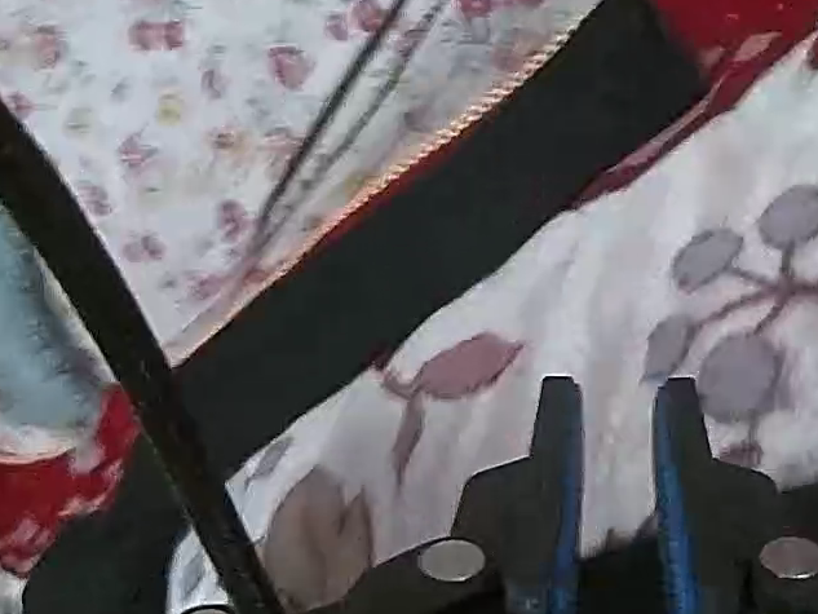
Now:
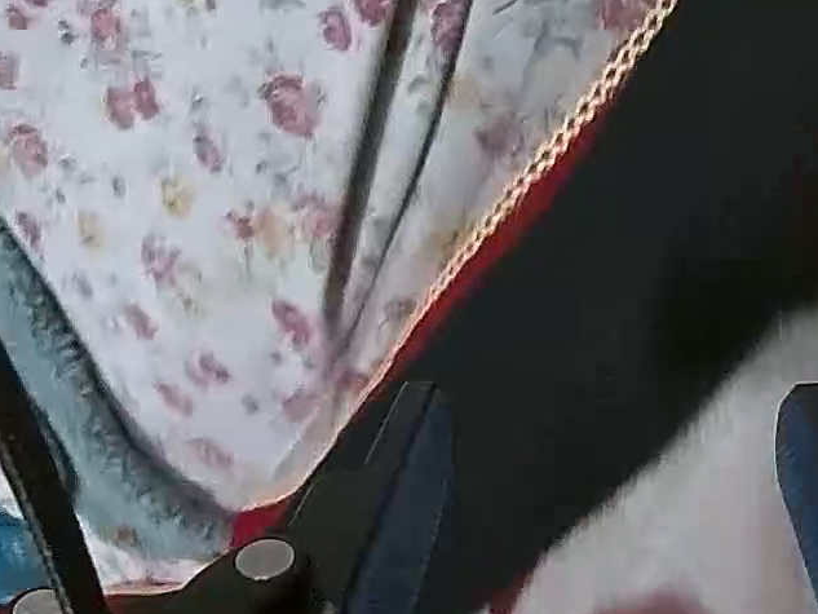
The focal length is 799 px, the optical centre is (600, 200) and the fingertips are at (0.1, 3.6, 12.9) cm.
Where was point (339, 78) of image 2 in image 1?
[330, 57]
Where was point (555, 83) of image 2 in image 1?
[459, 93]
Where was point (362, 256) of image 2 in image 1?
[300, 178]
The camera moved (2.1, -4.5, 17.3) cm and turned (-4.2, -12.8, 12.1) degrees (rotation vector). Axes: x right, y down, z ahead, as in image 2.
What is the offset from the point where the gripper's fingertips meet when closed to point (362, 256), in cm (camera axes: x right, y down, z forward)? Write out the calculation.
Same point in image 1: (300, 178)
Lens distortion: too large to triangulate
Estimated depth ≈ 32.4 cm
Right of the camera ≈ -10.0 cm
Down from the camera ≈ 2.4 cm
From the fingertips = (right, down, depth) - fingertips = (-10.0, 2.4, 32.4) - (0.1, 3.6, 12.9) = (-10.1, -1.2, 19.5) cm
Would closing now pinch that exact spot? no
